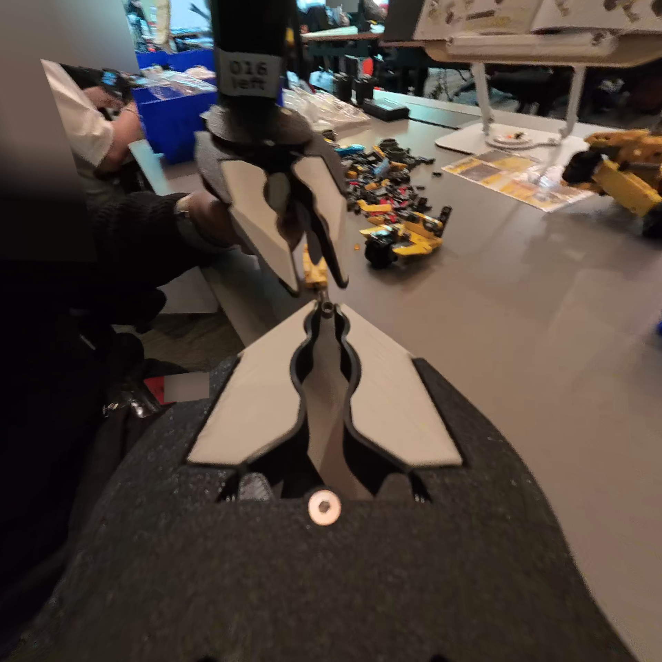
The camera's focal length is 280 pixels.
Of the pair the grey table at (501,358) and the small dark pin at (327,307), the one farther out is the grey table.
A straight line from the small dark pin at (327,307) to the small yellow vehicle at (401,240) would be 7.5 inches long.
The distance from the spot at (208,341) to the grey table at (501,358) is 48.3 inches.
